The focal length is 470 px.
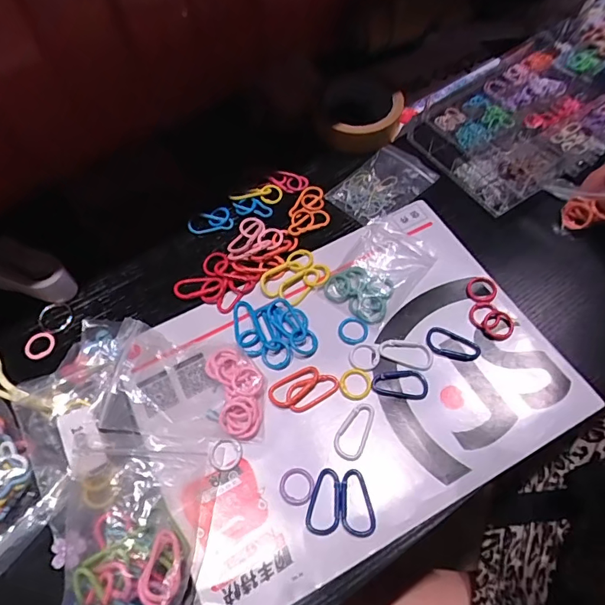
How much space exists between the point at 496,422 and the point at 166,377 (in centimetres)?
26.8

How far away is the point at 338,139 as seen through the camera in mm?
491

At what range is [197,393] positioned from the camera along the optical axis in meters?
0.389

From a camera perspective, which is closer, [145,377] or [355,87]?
[145,377]

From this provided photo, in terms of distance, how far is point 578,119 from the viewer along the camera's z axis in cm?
46.1

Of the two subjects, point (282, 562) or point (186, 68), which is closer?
point (282, 562)

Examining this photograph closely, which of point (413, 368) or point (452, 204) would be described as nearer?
point (413, 368)

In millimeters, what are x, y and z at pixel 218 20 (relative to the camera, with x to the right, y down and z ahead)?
(-92, -309, 512)

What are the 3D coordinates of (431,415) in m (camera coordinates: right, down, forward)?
(0.101, 0.089, 0.367)

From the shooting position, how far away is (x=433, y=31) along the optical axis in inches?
22.33

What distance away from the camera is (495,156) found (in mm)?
466

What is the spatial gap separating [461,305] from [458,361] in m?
0.054

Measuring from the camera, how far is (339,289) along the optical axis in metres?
0.423

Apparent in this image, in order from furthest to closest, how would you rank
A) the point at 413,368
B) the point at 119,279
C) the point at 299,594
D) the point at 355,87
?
the point at 355,87 > the point at 119,279 > the point at 413,368 > the point at 299,594

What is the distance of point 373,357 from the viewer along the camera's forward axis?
1.292 ft

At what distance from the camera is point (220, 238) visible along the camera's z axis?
1.533ft

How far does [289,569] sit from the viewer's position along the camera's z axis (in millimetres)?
321

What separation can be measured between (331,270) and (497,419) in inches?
7.40

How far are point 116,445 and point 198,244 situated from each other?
0.207 metres

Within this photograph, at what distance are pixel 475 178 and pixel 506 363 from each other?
0.637 feet

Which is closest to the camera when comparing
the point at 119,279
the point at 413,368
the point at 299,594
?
the point at 299,594

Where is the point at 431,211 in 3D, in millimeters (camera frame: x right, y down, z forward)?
(126, -89, 457)

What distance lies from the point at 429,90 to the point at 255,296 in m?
0.338
